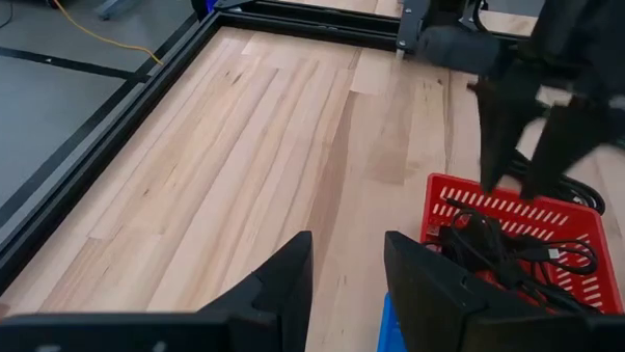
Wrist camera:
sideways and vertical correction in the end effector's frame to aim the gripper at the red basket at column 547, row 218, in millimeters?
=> The gripper should go 201 millimeters to the right and 76 millimeters down.
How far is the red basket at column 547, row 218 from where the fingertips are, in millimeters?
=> About 286 millimeters from the red basket at column 547, row 218.
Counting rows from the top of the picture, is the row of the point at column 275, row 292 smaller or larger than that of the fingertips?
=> The row number is larger for the point at column 275, row 292.
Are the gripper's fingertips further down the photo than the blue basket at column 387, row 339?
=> No.
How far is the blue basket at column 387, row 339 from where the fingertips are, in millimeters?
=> About 155 millimeters from the blue basket at column 387, row 339.
